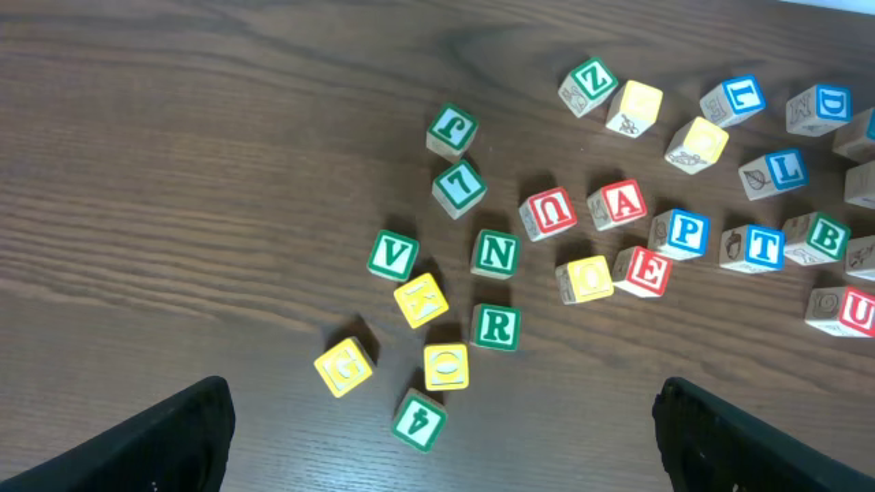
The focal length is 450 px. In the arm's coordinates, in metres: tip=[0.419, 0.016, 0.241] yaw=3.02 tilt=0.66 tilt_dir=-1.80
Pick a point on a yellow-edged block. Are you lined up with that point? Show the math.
Yellow-edged block: pixel (445, 354)
Going straight down, the gripper lands at: (413, 355)
Offset right in the picture ≈ 0.021 m
Offset up in the picture ≈ 0.002 m
Picture right, in the arm's axes = (cos(yaw), sin(yaw)) = (cos(3.02), sin(3.02)) = (-0.993, 0.121)
Picture up, in the arm's axes = (-sin(yaw), cos(yaw)) = (-0.121, -0.993)
Move = offset right × picture right + offset up × picture up = 0.021 × (-0.993, 0.121) + 0.002 × (-0.121, -0.993) = (-0.021, 0.001) m
Goal = tip + move = (0.419, 0.016) + (-0.021, 0.001) = (0.398, 0.017) m
Length of the move = √((-0.021)² + 0.001²) = 0.021 m
Lined up (within 0.02 m)? 0.021 ≥ 0.02, so no
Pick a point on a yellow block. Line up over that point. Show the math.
Yellow block: pixel (420, 299)
Going straight down, the gripper lands at: (413, 355)
Offset right in the picture ≈ 0.003 m
Offset up in the picture ≈ 0.040 m
Picture right, in the arm's axes = (cos(yaw), sin(yaw)) = (cos(3.02), sin(3.02)) = (-0.993, 0.121)
Picture up, in the arm's axes = (-sin(yaw), cos(yaw)) = (-0.121, -0.993)
Move = offset right × picture right + offset up × picture up = 0.003 × (-0.993, 0.121) + 0.040 × (-0.121, -0.993) = (-0.008, -0.039) m
Goal = tip + move = (0.419, 0.016) + (-0.008, -0.039) = (0.411, -0.023) m
Length of the move = √((-0.008)² + (-0.039)²) = 0.040 m
Lined up before the move (within 0.02 m)? 0.040 ≥ 0.02, so no
